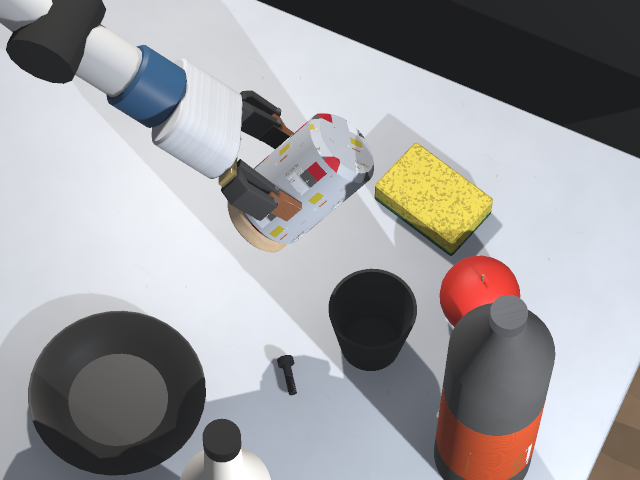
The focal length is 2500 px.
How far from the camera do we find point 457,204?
2.336m

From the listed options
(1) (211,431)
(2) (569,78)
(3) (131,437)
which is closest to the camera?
(1) (211,431)

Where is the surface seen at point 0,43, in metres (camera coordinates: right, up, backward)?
(-0.312, 0.192, -2.441)

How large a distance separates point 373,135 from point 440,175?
3.52 inches

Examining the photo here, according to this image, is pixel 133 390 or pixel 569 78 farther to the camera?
pixel 569 78

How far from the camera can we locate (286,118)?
240.8 cm

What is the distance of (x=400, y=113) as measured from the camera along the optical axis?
7.911 ft

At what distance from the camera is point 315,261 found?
7.682ft

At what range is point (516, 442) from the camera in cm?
212.6

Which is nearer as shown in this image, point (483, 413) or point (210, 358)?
point (483, 413)

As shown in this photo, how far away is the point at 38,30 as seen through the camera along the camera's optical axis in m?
1.987

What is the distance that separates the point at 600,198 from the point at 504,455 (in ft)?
1.107

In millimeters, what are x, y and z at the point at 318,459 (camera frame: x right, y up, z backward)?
(-1, -198, -2255)

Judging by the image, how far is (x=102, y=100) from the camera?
241.4cm

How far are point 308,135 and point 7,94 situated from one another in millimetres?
443

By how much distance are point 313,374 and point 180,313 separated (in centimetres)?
13.7

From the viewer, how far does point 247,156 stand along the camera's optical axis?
2389 millimetres

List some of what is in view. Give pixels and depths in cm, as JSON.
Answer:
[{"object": "plate", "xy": [116, 393], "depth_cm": 227.7}, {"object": "cup", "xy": [372, 317], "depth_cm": 231.3}]
